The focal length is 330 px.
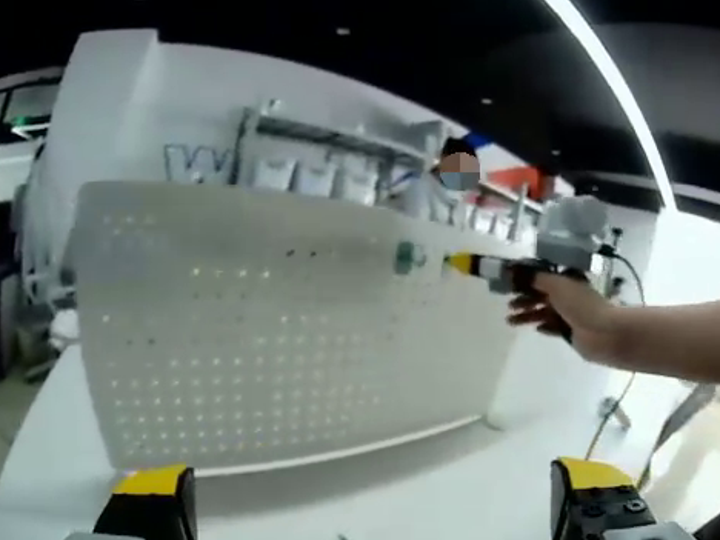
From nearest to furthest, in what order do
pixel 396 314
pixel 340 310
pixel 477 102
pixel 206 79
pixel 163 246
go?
pixel 163 246, pixel 340 310, pixel 396 314, pixel 206 79, pixel 477 102

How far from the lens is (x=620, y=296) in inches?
139.12

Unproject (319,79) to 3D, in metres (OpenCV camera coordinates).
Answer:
(-0.385, -1.799, 2.676)

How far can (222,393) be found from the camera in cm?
34.8

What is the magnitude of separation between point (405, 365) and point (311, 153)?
8.769 ft

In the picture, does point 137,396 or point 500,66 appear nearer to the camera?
point 137,396

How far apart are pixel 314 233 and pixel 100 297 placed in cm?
25.2

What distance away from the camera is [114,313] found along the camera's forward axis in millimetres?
273

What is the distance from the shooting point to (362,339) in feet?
1.40

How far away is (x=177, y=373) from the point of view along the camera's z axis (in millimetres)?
317

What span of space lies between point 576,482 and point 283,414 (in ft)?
1.26

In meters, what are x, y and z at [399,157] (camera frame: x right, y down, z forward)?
(0.366, -1.088, 3.009)

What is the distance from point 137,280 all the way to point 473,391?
59.0cm

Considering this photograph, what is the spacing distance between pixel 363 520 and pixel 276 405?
191mm

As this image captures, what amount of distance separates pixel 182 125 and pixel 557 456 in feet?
9.88

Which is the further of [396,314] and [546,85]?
[546,85]

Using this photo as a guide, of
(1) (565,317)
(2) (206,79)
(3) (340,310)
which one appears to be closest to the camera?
(1) (565,317)

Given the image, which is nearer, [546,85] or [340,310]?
[340,310]

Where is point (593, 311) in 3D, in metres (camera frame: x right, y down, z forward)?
(0.208, 0.030, 0.237)

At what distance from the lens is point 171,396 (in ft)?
1.04

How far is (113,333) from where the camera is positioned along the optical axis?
27.4cm

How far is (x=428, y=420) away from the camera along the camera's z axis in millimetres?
536

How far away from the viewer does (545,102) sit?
8.582ft
